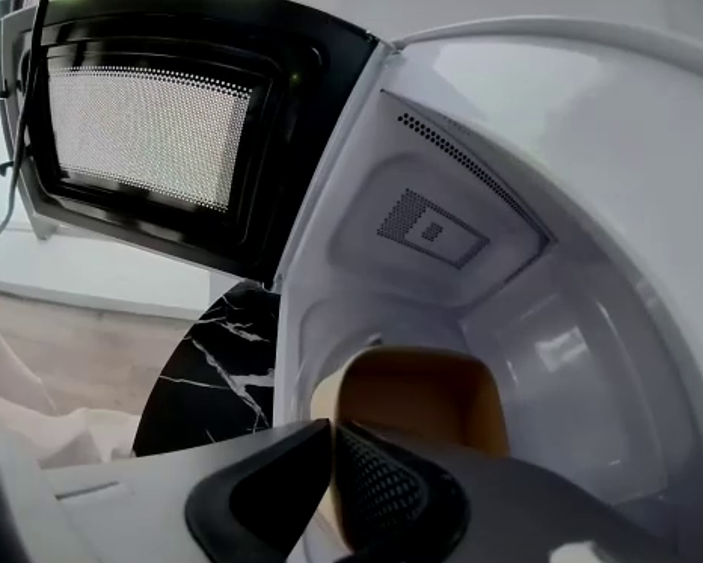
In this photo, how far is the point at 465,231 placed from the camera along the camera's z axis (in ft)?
0.78

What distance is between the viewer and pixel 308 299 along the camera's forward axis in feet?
0.71

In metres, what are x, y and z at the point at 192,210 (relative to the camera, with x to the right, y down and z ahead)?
(-0.148, -0.071, 0.184)

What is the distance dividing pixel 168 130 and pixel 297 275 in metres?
0.17

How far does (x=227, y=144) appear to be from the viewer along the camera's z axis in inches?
5.93

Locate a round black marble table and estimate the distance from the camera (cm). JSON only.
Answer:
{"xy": [208, 364], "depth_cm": 17.3}

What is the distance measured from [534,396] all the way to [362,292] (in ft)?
0.85

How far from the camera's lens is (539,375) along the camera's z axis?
0.758 ft

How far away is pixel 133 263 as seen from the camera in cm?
71.3

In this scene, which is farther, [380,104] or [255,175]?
[255,175]

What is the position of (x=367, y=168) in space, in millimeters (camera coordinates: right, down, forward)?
(12, -78, 153)

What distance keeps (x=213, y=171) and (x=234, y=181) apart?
0.067 ft

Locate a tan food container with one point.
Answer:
(429, 400)

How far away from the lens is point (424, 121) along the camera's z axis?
0.424 feet

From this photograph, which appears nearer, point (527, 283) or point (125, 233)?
point (125, 233)

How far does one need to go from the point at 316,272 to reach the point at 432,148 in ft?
0.47

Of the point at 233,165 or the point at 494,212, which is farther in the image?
the point at 494,212

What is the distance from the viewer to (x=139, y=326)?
0.65 m

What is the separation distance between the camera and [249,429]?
156 mm

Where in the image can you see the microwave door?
(150, 126)
